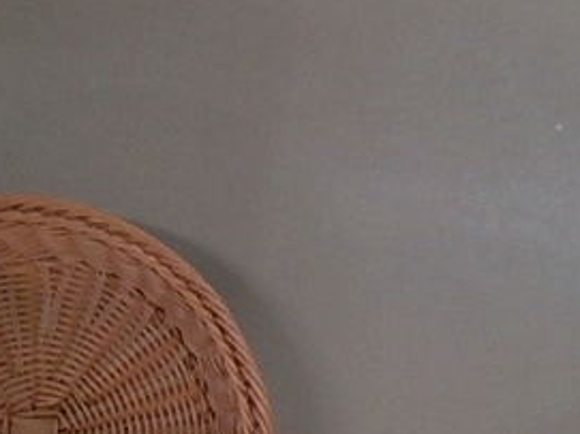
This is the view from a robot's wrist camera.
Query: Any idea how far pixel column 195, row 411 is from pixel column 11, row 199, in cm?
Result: Roughly 16.5 centimetres in a straight line.
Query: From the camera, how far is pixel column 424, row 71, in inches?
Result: About 20.3 inches from the camera.
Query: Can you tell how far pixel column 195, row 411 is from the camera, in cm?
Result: 49.8 centimetres from the camera.
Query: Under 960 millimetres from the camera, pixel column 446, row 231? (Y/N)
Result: Y
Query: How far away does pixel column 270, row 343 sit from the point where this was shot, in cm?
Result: Maybe 51.2 centimetres.
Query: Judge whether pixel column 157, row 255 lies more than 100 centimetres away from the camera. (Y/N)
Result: N
